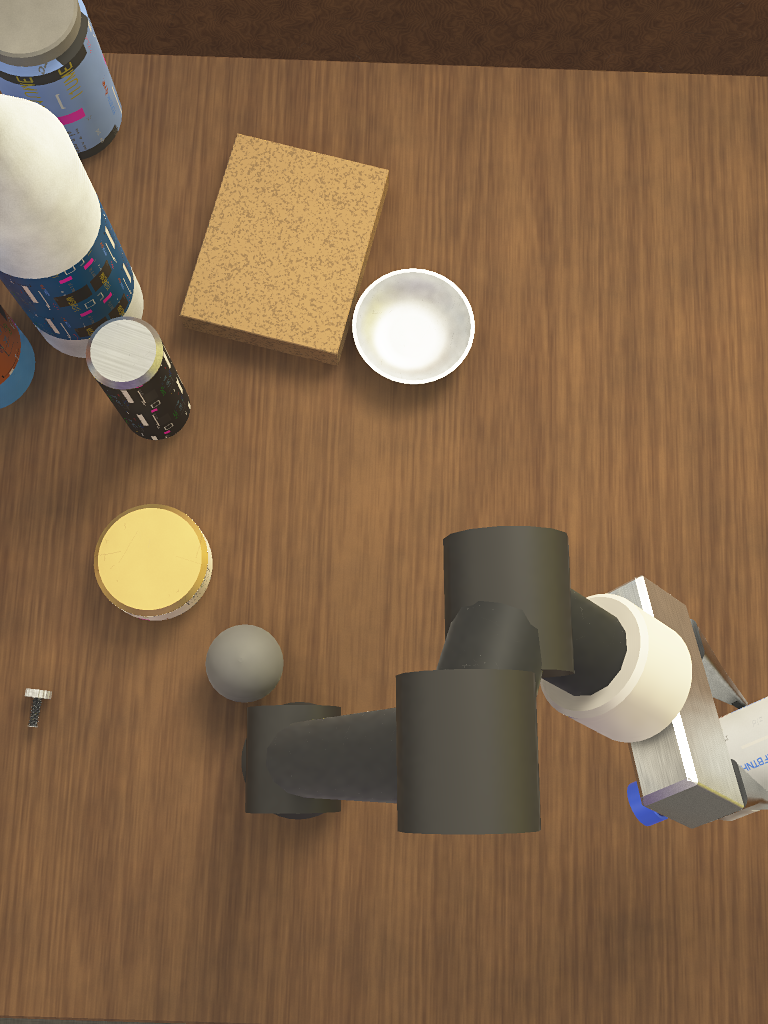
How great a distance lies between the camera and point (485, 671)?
1.647 feet

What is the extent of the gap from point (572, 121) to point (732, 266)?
0.182m

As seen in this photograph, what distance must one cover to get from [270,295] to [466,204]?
0.186 metres

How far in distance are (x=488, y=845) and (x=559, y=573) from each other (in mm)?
365

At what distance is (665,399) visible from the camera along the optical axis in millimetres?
940

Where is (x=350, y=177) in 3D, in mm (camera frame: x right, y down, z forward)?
(-27, -270, 948)

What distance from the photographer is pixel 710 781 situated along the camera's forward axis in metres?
0.623

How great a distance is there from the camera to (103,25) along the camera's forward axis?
4.629 feet

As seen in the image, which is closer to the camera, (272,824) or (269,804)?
(269,804)

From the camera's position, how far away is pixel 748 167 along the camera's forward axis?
984 millimetres

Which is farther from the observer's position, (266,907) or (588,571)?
(588,571)

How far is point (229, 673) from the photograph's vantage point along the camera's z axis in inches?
32.87

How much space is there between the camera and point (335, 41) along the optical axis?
1.427 metres

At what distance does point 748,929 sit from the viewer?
85.3 centimetres

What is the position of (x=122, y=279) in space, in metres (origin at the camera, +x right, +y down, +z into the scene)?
(-0.195, -0.173, 0.875)

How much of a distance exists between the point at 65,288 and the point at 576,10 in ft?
2.683

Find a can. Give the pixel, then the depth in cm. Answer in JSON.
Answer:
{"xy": [138, 377], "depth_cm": 79.8}

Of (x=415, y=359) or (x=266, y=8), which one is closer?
(x=415, y=359)

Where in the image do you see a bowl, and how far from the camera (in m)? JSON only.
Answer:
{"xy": [413, 326], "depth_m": 0.946}
